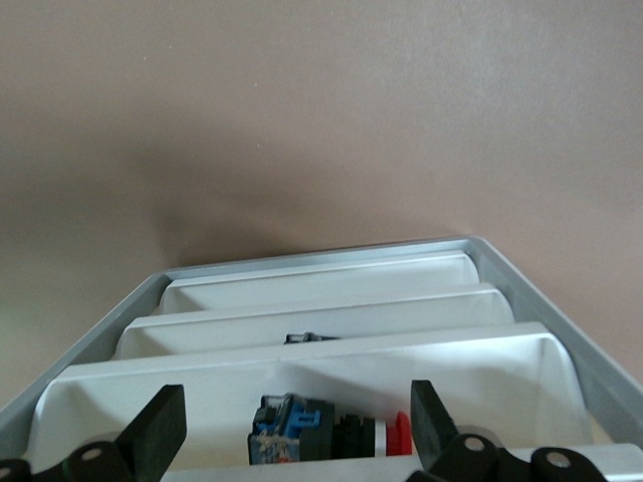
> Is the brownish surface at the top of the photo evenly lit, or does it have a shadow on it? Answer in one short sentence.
It has a soft dark shadow on it.
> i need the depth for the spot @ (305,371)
Approximately 19.2 cm.
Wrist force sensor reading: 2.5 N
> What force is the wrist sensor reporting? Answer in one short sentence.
The wrist sensor is reporting 2.5 N.
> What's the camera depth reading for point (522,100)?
I'd estimate 28.1 cm.
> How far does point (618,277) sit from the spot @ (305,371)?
About 29.0 cm, straight-line.
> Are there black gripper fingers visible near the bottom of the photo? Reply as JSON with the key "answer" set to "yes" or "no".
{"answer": "yes"}
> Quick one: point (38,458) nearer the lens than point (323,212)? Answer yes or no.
yes
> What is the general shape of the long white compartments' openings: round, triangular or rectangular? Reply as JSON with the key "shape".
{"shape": "rectangular"}
